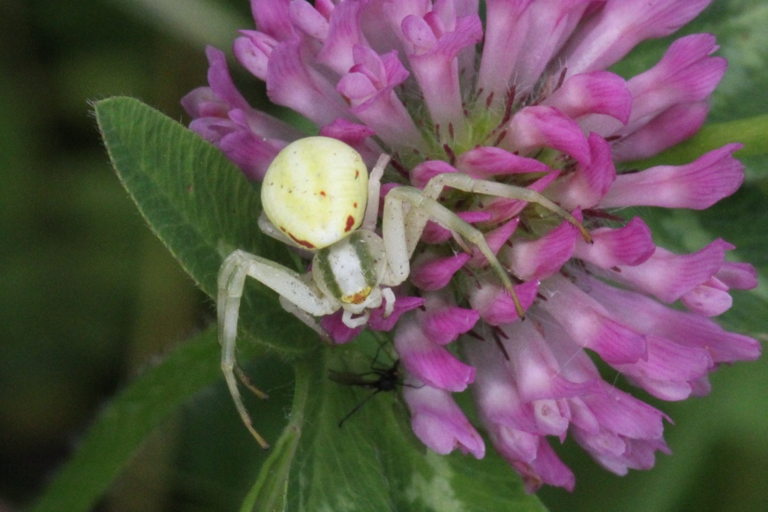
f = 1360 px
The z-distance from the camera to the green leaf at pixel (195,208) is 74 mm.
The z-distance from the camera to the point at (574,314) is 77 mm.
The z-distance from the camera to the crab spider is 79 mm.
The z-distance from the camera to the pink petal at pixel (680,184) is 77 mm.
The z-distance from the camera to the small black insect is 79 mm.
